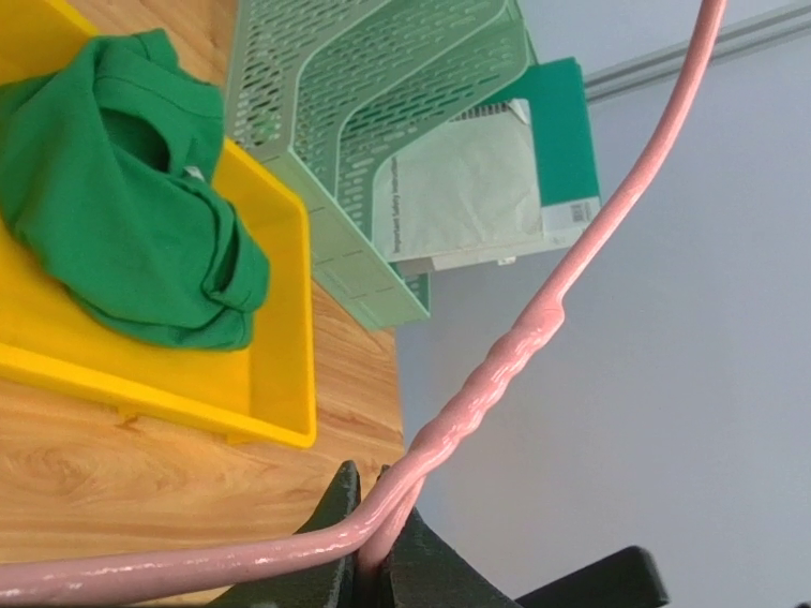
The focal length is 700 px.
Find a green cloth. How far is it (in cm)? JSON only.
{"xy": [98, 135], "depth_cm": 42.2}
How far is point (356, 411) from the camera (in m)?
0.847
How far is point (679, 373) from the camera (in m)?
0.858
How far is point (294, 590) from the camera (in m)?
0.084
